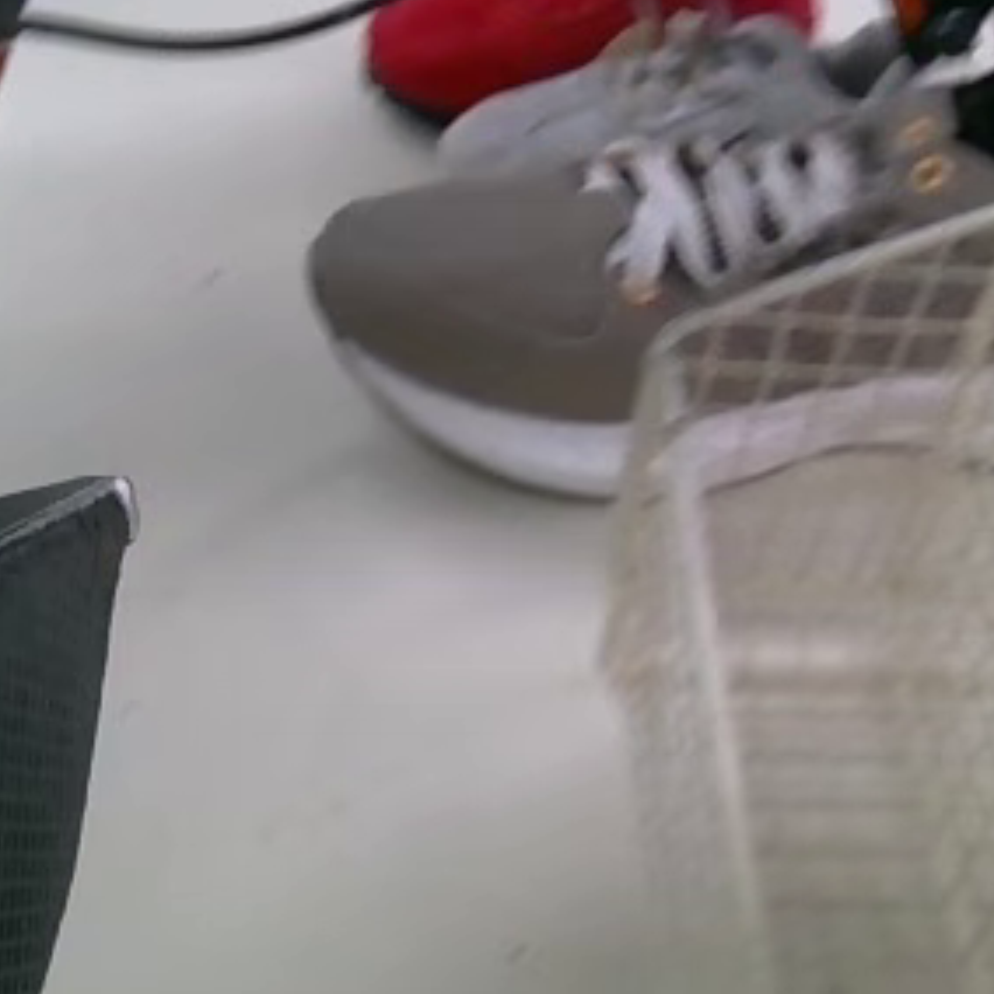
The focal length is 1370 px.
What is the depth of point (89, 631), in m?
0.092
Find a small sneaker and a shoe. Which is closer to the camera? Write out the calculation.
Small sneaker: at (715, 82), depth ≈ 38.2 cm
Shoe: at (460, 40), depth ≈ 46.4 cm
Comparison: 38.2 < 46.4
Closer to the camera: small sneaker
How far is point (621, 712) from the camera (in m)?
0.305
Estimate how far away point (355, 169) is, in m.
0.456
